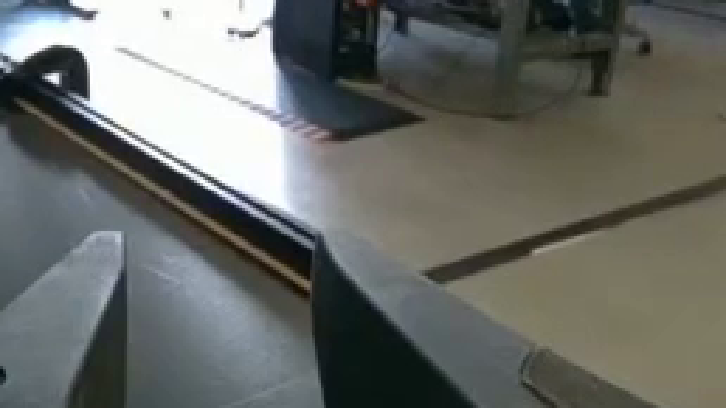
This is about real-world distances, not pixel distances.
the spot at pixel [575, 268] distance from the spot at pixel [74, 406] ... 2.46 m.
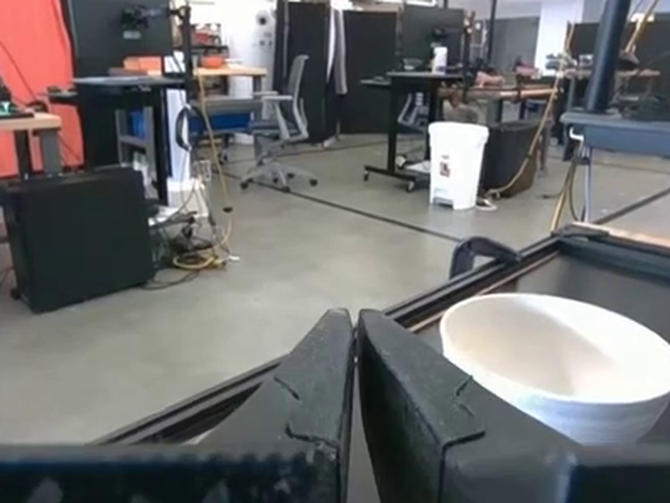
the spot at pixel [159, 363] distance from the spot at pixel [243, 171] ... 3.24 m.
